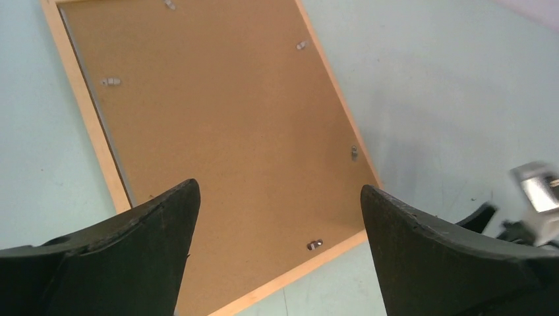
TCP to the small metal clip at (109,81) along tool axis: 214 mm.
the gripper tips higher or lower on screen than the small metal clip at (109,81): Lower.
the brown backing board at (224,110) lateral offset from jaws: 75 mm to the left.
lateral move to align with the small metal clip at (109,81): 209 mm to the left.
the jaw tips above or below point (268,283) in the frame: Above.
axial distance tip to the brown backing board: 217 mm.
